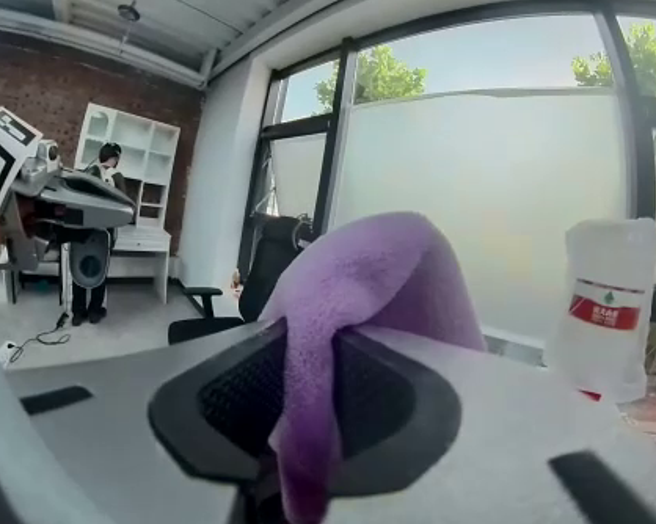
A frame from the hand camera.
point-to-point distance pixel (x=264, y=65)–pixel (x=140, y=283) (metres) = 2.90
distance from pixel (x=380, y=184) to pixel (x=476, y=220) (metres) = 0.60
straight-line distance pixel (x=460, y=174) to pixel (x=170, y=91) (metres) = 3.22
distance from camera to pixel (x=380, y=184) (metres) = 1.42
